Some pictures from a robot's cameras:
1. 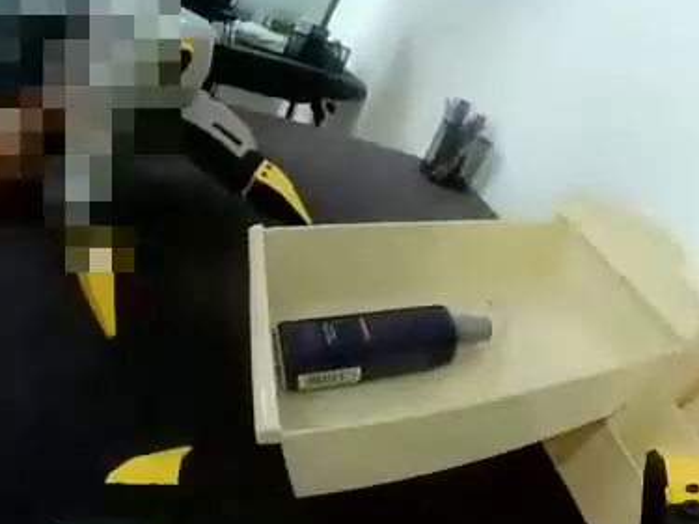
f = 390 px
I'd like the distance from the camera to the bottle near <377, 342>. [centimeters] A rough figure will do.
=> 18 cm or so.
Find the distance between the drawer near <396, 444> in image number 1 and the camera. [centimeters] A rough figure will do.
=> Around 13 cm.
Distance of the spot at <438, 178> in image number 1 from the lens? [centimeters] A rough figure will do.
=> The depth is 61 cm.
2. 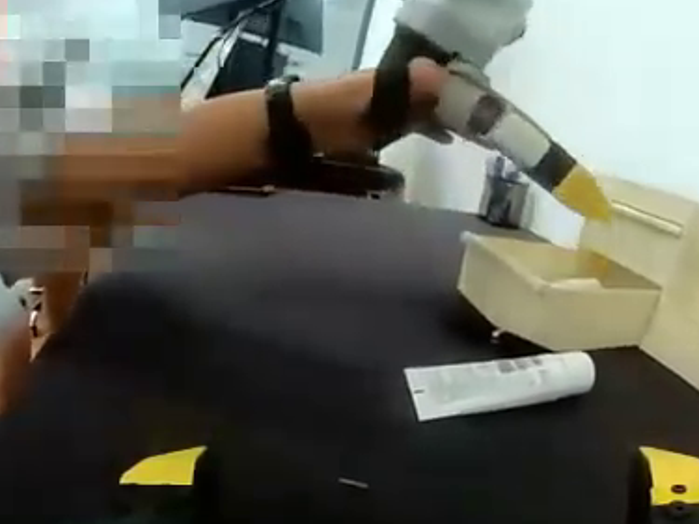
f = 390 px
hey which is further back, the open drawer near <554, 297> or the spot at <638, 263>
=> Looks like the spot at <638, 263>.
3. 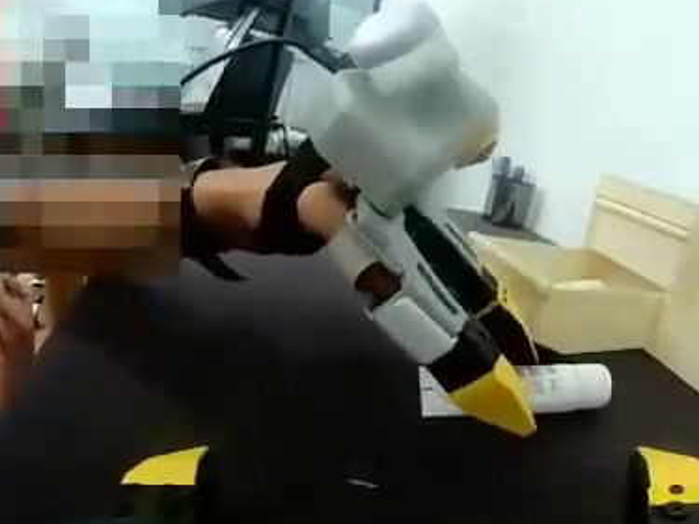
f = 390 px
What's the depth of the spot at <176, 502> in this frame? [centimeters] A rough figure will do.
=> The depth is 8 cm.
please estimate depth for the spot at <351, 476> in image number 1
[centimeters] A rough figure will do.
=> Roughly 14 cm.
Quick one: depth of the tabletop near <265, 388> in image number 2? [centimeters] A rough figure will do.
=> About 20 cm.
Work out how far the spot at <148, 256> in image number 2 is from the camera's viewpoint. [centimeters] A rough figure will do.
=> That's 35 cm.
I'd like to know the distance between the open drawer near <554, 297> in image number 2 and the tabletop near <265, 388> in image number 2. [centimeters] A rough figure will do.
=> Roughly 20 cm in a straight line.
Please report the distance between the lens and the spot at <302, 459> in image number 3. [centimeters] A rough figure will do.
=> Its depth is about 15 cm.
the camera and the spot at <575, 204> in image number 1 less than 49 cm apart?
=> yes
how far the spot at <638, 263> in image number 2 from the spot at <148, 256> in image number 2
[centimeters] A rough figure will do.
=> About 47 cm apart.
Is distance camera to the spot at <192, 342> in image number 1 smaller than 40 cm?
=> yes
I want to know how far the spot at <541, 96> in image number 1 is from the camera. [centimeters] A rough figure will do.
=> Estimated at 53 cm.
